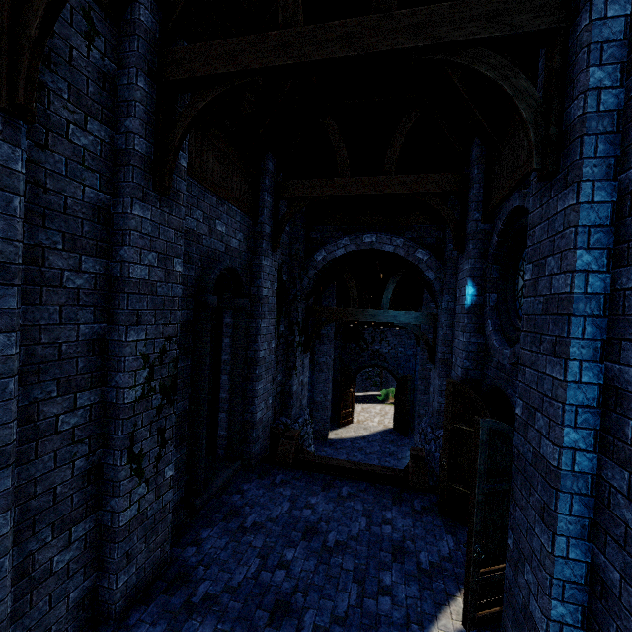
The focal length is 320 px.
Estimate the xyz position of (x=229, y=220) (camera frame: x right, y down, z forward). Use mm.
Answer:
(-1739, -1918, 6359)

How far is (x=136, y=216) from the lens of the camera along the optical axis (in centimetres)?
374

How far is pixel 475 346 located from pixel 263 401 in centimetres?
500

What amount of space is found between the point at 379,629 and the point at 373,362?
15317 millimetres

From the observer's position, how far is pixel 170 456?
15.0ft

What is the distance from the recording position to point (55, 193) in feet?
10.2

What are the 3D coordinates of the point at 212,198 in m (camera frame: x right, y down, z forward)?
(-1.88, -2.13, 5.75)

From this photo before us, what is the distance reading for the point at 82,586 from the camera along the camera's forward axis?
12.0 ft

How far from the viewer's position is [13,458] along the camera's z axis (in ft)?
8.73

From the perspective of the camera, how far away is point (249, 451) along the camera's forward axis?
751 centimetres

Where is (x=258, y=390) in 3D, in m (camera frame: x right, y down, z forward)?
(-1.38, 1.78, 7.53)

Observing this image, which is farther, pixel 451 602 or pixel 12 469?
pixel 451 602

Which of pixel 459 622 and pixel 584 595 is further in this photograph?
pixel 459 622

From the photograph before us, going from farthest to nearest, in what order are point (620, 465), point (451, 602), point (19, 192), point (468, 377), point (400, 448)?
point (400, 448) → point (468, 377) → point (451, 602) → point (19, 192) → point (620, 465)

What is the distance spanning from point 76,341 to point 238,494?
4.71m

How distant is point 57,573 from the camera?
336 centimetres

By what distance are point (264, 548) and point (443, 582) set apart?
275 centimetres

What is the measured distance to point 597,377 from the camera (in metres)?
2.60

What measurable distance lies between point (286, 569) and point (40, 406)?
401cm

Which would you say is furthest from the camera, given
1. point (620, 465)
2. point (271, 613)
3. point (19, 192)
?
point (271, 613)

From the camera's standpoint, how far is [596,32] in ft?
8.47

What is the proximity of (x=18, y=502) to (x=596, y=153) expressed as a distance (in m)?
5.96
